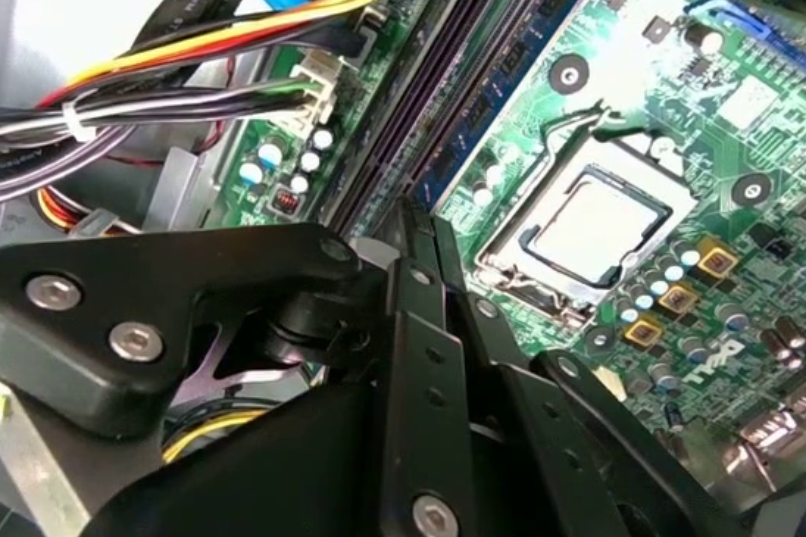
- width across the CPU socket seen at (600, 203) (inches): 2.6
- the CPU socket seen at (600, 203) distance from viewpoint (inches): 7.6
